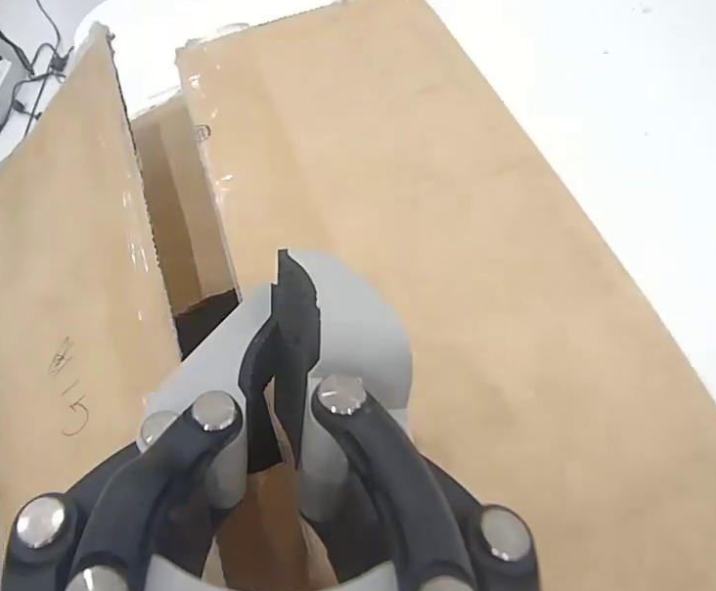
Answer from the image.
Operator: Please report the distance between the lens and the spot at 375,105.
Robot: Roughly 19.4 centimetres.
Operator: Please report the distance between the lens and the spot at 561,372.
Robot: Roughly 15.0 centimetres.
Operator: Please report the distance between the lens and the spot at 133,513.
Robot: Roughly 6.2 centimetres.
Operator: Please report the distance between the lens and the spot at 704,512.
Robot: Roughly 13.2 centimetres.
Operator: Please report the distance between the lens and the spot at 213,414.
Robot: Roughly 7.9 centimetres.
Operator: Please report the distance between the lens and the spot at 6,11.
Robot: Roughly 156.0 centimetres.
